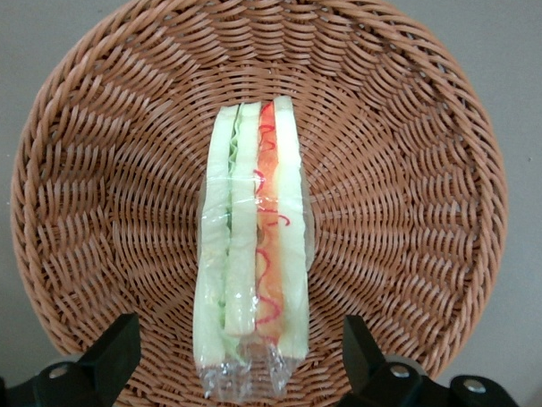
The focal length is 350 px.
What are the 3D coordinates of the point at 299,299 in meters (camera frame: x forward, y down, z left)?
(0.145, 0.040, -0.012)

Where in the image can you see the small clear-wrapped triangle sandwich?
[252, 245]

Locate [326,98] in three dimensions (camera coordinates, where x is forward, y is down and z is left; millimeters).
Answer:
(232, -70, -37)

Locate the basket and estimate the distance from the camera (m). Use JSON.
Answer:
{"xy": [410, 169], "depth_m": 0.240}

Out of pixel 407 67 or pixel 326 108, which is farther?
pixel 326 108

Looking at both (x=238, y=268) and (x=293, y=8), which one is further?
(x=293, y=8)

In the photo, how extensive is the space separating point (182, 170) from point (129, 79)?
6.5 centimetres

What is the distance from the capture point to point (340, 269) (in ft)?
0.819

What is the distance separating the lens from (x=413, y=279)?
0.797 feet

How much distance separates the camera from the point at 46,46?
0.238 meters

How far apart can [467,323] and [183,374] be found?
19.4 cm

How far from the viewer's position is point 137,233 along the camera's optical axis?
0.808ft

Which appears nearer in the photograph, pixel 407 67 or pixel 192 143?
pixel 407 67

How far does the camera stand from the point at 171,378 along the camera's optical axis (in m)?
0.243

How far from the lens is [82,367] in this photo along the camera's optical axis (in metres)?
0.110

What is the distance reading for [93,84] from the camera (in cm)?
19.7

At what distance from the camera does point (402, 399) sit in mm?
91

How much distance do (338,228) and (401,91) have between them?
3.80 inches

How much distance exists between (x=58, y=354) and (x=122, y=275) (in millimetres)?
96
